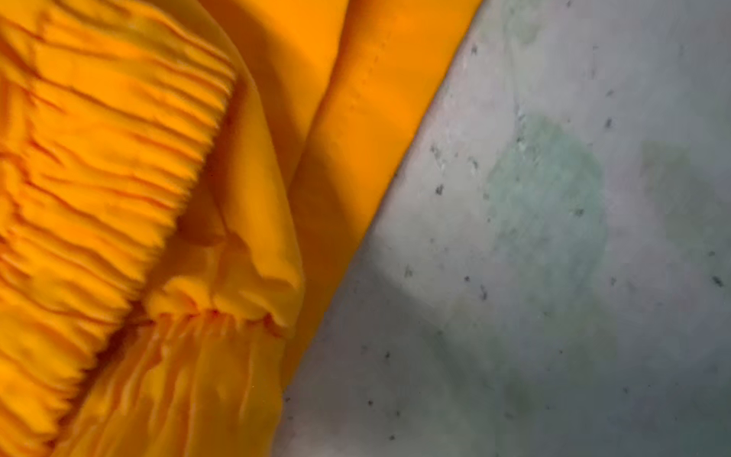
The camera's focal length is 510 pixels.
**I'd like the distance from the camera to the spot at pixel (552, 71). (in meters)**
It's roughly 0.144 m from the lens.

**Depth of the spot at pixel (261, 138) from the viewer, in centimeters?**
12.5 cm or so.

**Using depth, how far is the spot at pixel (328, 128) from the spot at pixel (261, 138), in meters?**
I get 0.024 m.

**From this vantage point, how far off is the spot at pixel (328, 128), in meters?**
Somewhere near 0.142 m.

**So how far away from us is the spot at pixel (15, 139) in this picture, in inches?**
It's roughly 4.2 in from the lens.

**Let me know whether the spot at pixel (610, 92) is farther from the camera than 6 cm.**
yes

